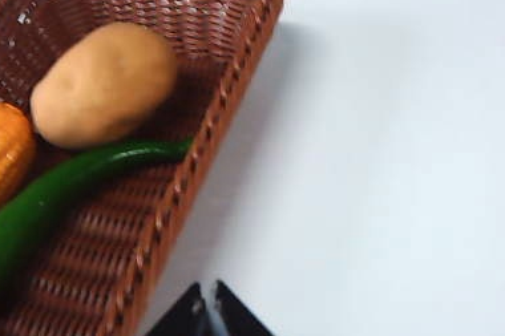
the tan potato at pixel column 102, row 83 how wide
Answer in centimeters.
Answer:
Just about 5.9 centimeters.
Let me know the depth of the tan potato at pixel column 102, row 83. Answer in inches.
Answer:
12.9 inches from the camera.
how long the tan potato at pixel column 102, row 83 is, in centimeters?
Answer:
I'd put the tan potato at pixel column 102, row 83 at 8.8 centimeters.
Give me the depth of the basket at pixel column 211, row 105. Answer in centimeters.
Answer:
I'd estimate 31.0 centimeters.
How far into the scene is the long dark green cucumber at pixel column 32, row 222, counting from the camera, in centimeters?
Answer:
Depth: 31.6 centimeters.
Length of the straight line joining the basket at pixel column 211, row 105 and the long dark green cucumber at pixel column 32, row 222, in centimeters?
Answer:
Estimated: 11.3 centimeters.
